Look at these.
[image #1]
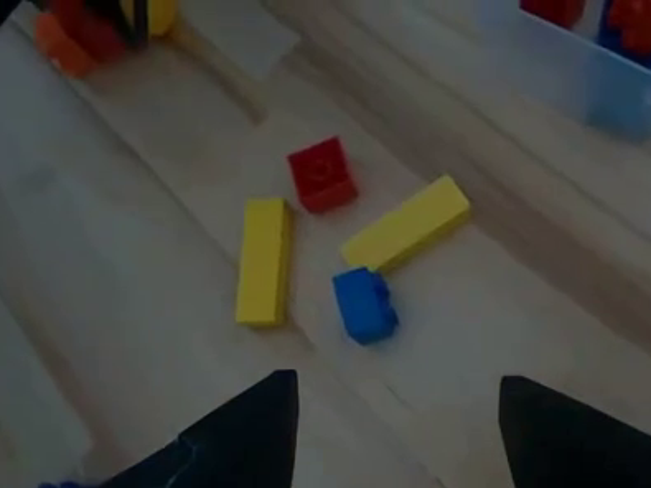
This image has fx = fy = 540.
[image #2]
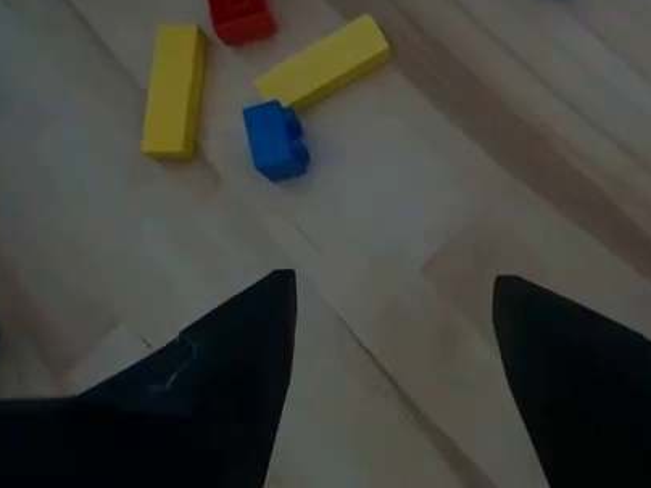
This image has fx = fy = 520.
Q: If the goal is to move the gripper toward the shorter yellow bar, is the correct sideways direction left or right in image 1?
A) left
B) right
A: B) right
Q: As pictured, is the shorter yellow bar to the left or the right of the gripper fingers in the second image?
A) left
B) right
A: A) left
